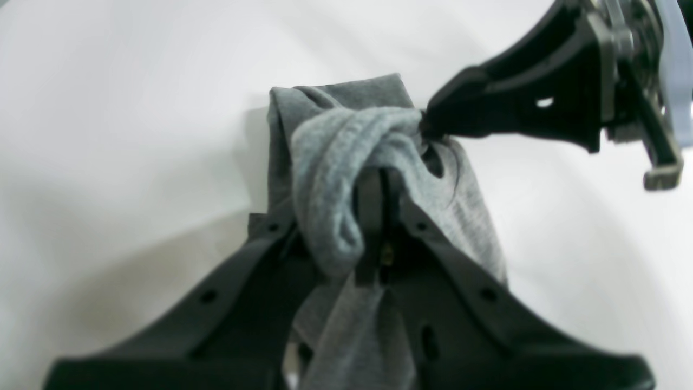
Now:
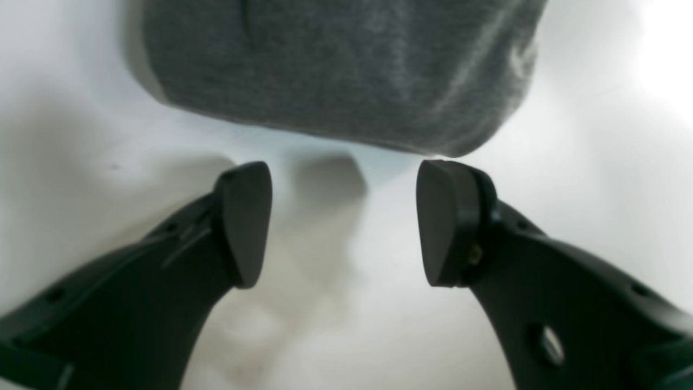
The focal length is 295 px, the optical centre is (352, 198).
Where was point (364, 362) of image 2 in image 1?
out of view
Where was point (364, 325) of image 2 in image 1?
out of view
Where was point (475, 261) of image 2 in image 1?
on the gripper
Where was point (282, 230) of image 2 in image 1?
out of view
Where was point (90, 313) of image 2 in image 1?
on the gripper
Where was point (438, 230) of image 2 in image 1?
on the gripper
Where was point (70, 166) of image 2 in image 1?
out of view
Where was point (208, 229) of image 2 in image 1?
on the gripper
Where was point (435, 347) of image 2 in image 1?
out of view
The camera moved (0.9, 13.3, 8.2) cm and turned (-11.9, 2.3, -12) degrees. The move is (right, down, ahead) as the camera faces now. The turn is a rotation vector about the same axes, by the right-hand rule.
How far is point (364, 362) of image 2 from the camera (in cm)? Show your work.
In image 1: out of view, so can't triangulate
Depth by eye ≈ 15.1 cm
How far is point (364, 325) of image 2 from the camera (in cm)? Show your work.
In image 1: out of view, so can't triangulate
Depth by eye ≈ 15.2 cm
